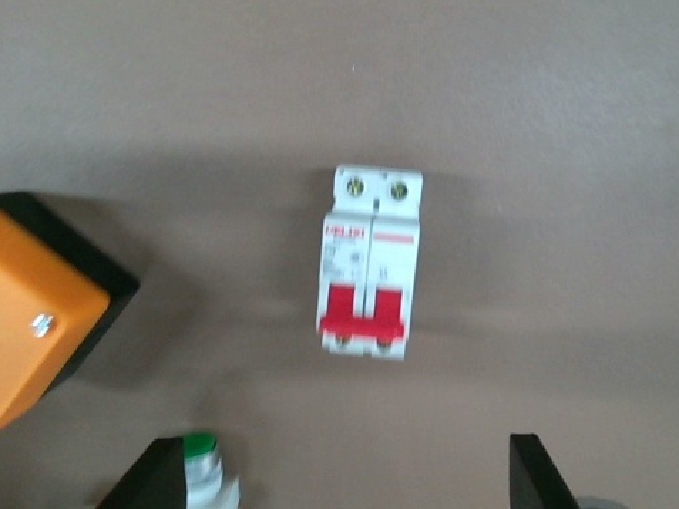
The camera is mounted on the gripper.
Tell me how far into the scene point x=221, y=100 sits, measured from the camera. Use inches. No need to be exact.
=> Its depth is about 10 in.
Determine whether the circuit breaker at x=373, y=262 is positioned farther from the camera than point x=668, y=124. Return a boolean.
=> false
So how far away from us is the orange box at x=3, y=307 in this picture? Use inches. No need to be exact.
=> Its depth is about 9 in.
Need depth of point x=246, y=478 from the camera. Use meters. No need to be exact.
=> Depth: 0.30 m.
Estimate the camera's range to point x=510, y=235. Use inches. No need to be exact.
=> Roughly 10 in from the viewpoint.
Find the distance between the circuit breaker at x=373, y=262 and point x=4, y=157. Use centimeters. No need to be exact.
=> approx 20 cm
